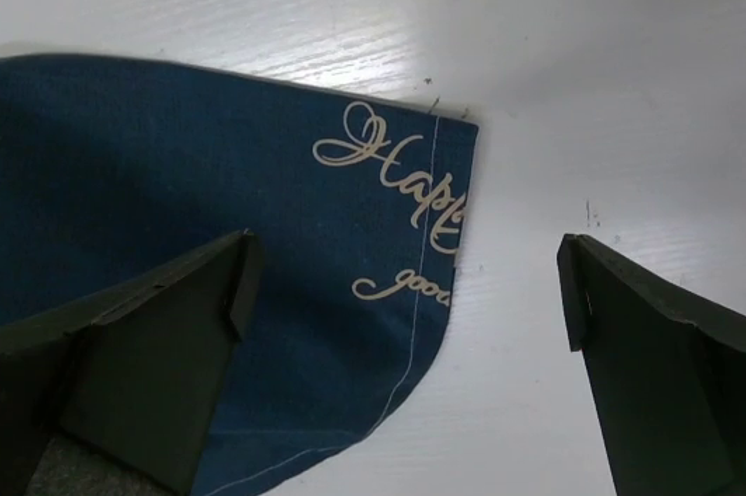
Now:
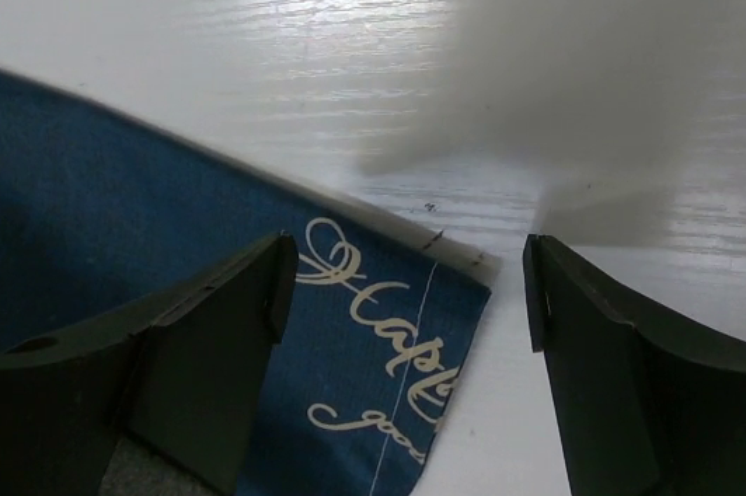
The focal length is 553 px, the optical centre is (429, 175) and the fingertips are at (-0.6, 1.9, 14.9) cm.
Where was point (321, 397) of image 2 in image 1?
[362, 271]
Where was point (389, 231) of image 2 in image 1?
[403, 103]
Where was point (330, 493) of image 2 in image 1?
[380, 348]
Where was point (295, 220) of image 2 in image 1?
[335, 110]
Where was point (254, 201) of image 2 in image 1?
[304, 102]
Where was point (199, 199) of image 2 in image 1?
[260, 114]
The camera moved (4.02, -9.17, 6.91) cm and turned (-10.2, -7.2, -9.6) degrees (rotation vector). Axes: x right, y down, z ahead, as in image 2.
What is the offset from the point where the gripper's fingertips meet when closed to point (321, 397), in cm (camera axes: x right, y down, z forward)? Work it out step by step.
Same point in image 1: (362, 271)
Lens distortion: small
Corrected for the turn = (362, 271) rotated by (10.2, 7.2, 9.6) degrees = (426, 165)
Parallax in y = 165 - 397 = -232 px
Pixels from centre = 165 - 175 = -10 px
Depth = (focal length * move down - pixels from centre * move ahead) / parallax = (553 * (-9.17) - (-10) * 6.91) / (-232) = (-5071.01 - (-69.1)) / (-232) = -5001.91 / (-232) = 21.6 cm
Right of the camera = (x - centre x) * depth / focal length = (321 - 429) * 21.6 / 553 = -4.2 cm
Down from the camera = (y - centre y) * depth / focal length = (397 - 175) * 21.6 / 553 = 8.7 cm
Offset = (right, down, depth) - fingertips = (-4.2, 8.7, 21.6) - (-0.6, 1.9, 14.9) = (-3.6, 6.8, 6.7) cm
Between the fingers? no
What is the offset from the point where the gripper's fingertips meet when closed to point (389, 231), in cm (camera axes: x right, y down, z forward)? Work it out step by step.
Same point in image 1: (403, 103)
Lens distortion: small
Corrected for the turn = (403, 103) rotated by (10.2, 7.2, 9.6) degrees = (494, 2)
Parallax in y = 2 - 231 = -229 px
Pixels from centre = 2 - 175 = -173 px
Depth = (focal length * move down - pixels from centre * move ahead) / parallax = (553 * (-9.17) - (-173) * 6.91) / (-229) = (-5071.01 - (-1195.43)) / (-229) = -3875.58 / (-229) = 16.9 cm
Right of the camera = (x - centre x) * depth / focal length = (389 - 429) * 16.9 / 553 = -1.2 cm
Down from the camera = (y - centre y) * depth / focal length = (231 - 175) * 16.9 / 553 = 1.7 cm
Offset = (right, down, depth) - fingertips = (-1.2, 1.7, 16.9) - (-0.6, 1.9, 14.9) = (-0.6, -0.2, 2.0) cm
Between the fingers? maybe
